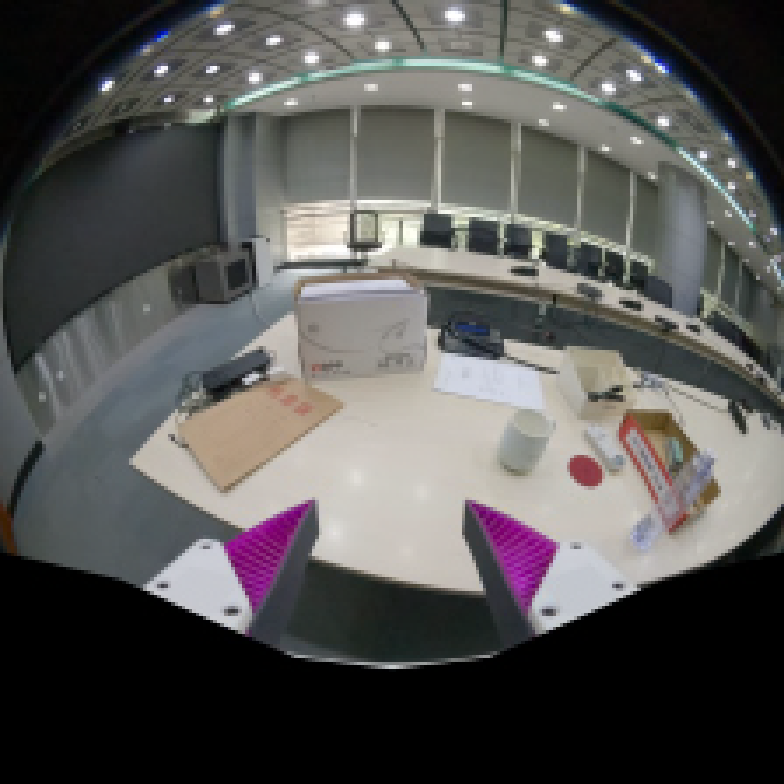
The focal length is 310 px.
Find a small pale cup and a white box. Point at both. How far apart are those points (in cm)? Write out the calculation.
Small pale cup: pixel (523, 442), depth ≈ 50.1 cm
White box: pixel (362, 330), depth ≈ 71.6 cm
Offset across the image ≈ 38.3 cm
Depth offset = 71.6 - 50.1 = 21.5 cm
Total distance = sqrt(offset across the image^2 + depth offset^2) = sqrt(38.3^2 + 21.5^2) = 43.9 cm
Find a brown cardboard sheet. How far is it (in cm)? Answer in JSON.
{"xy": [253, 428], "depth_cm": 61.6}
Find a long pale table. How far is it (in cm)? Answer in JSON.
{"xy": [386, 474], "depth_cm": 54.4}
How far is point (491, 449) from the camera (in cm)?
60.0
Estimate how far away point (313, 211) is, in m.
4.452
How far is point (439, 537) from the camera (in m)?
0.440
